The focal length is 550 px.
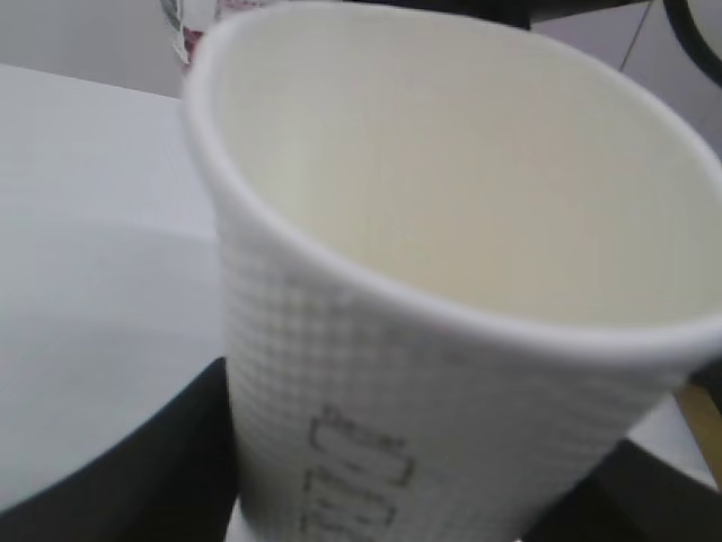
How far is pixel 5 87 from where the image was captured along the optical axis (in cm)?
46.2

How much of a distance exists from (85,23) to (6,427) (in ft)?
1.529

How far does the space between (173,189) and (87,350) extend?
0.506 ft

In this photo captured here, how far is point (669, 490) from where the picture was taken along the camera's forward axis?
69mm

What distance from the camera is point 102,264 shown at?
0.316 metres

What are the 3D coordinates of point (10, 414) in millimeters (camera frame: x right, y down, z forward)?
(-145, 67, 232)

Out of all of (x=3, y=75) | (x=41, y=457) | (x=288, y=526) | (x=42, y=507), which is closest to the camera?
(x=42, y=507)

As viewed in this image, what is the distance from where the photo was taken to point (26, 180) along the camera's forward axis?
365 millimetres

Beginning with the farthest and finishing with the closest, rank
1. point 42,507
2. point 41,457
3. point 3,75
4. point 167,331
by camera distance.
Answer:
point 3,75 → point 167,331 → point 41,457 → point 42,507

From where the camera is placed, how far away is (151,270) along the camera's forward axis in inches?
12.64

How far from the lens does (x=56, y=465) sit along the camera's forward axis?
0.718ft

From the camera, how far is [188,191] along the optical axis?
1.292 feet

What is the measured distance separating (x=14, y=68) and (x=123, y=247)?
0.927 ft

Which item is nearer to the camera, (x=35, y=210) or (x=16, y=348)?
(x=16, y=348)

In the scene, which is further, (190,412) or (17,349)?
(17,349)

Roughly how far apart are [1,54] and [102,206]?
336mm

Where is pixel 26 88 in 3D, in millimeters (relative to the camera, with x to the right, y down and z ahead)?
(-280, -137, 468)

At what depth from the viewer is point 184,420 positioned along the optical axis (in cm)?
8.2

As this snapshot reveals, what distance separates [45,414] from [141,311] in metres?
0.072

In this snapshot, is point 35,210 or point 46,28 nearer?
point 35,210

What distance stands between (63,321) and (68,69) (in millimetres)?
411

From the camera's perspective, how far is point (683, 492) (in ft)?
0.224

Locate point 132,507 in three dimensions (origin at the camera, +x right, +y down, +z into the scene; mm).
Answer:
(-27, 30, 65)
